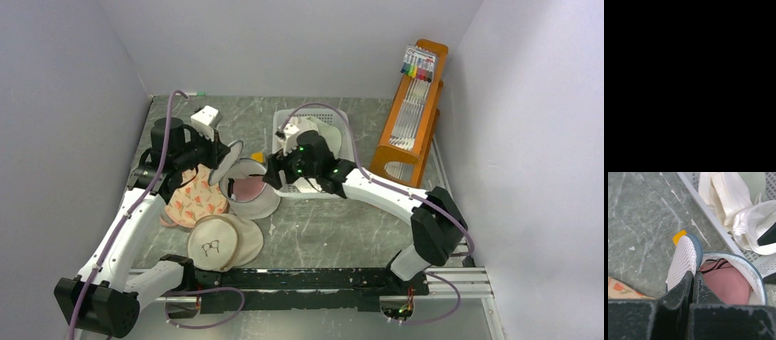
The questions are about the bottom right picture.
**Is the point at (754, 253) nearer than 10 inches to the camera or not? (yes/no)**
no

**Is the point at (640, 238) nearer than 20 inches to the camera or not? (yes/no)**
yes

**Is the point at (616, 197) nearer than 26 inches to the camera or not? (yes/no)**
yes

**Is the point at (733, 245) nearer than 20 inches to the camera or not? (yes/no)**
yes

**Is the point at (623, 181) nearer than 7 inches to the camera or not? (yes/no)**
no

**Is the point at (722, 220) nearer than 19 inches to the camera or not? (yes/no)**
yes

